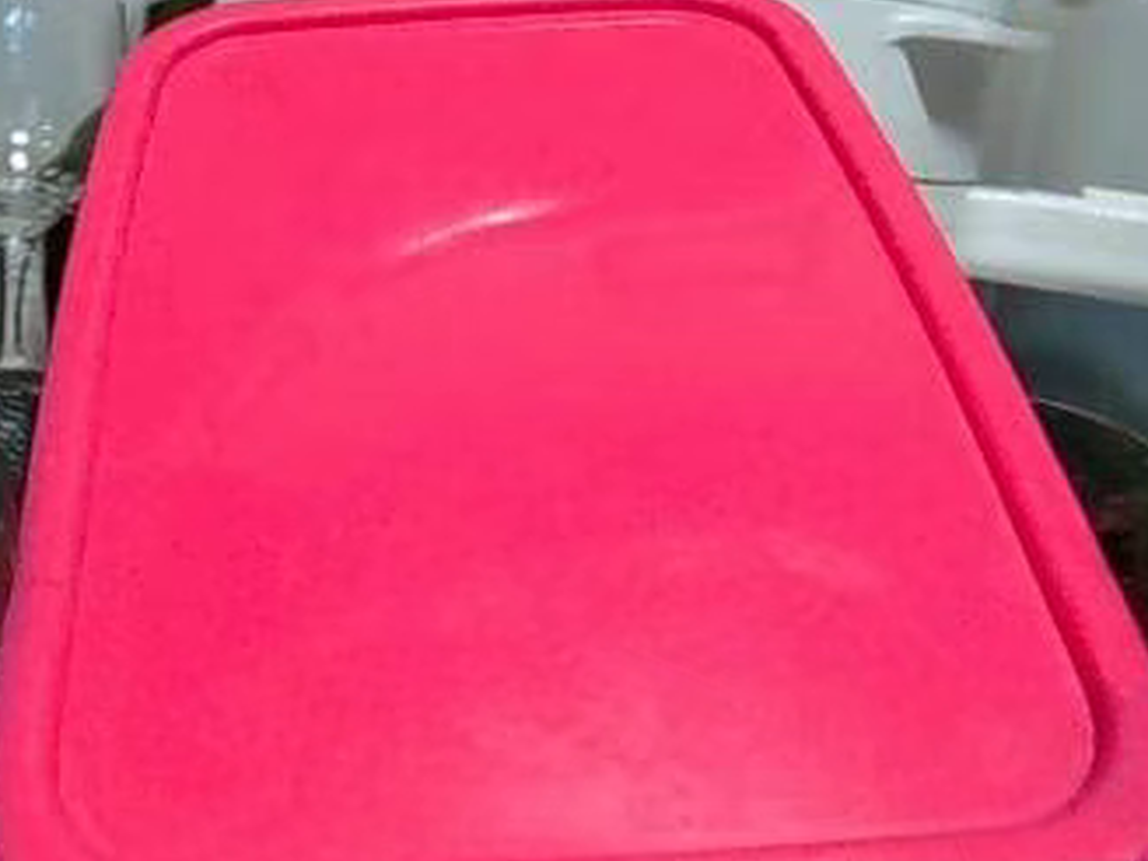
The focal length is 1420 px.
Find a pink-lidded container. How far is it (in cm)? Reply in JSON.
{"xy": [579, 726], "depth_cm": 6.6}
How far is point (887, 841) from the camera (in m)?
0.060
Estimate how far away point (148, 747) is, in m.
0.065
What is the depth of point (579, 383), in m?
0.082
